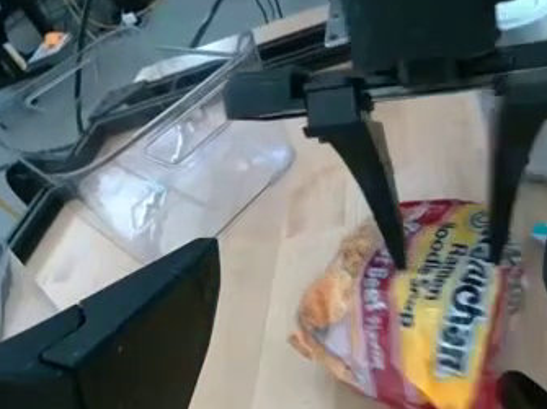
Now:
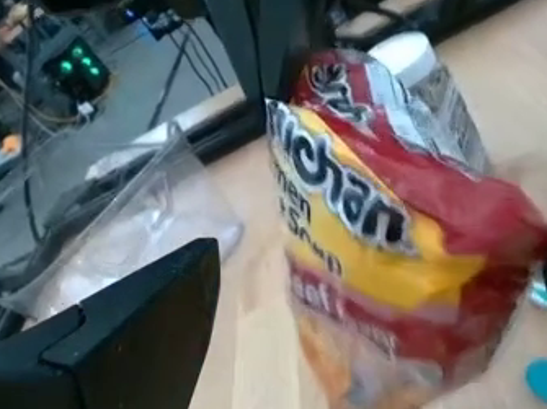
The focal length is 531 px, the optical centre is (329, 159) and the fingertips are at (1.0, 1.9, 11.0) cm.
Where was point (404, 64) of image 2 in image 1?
[523, 20]
